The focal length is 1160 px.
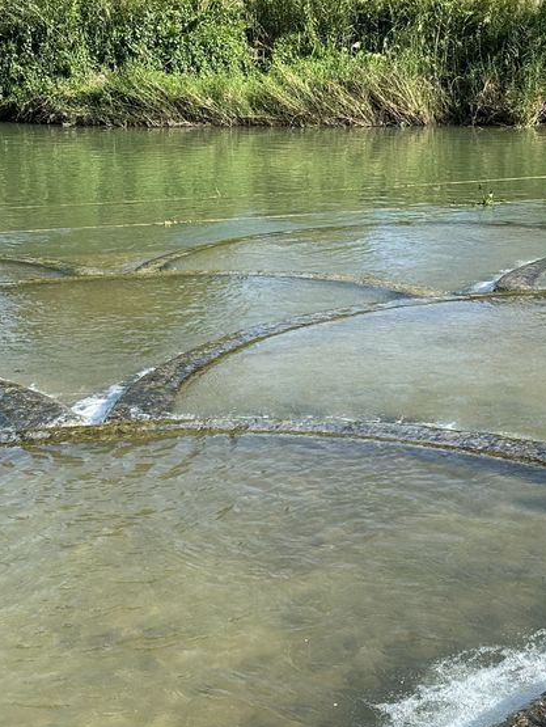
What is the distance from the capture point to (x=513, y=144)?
14.7m

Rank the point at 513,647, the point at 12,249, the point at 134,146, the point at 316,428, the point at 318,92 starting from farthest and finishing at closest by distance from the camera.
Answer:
1. the point at 318,92
2. the point at 134,146
3. the point at 12,249
4. the point at 316,428
5. the point at 513,647

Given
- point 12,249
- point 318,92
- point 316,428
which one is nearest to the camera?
point 316,428

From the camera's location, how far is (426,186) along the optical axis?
10.0 m

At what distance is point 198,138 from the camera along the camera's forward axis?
54.0 ft

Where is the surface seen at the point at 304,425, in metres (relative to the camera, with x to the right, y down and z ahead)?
(0.09, 0.18, 3.44)

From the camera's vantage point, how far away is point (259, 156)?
530 inches

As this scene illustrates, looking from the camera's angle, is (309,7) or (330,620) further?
(309,7)

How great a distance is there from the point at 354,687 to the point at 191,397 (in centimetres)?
192

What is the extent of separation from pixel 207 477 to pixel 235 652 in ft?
3.15

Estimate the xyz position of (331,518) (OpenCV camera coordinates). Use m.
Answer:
(0.14, 0.37, 2.76)

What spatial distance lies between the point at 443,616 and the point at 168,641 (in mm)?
528

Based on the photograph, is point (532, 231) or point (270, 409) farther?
point (532, 231)

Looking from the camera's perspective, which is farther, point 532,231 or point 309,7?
point 309,7

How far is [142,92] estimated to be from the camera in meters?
18.6

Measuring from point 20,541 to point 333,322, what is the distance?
7.70 ft

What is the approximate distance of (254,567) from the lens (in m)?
2.49

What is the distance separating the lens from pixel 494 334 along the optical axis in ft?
14.6

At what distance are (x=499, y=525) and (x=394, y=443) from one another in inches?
24.3

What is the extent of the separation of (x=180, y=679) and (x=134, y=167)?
35.2 ft

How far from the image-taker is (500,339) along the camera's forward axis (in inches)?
172

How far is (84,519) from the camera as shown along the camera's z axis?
280 cm

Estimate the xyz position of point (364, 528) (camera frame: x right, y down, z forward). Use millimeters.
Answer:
(213, 382, 2680)
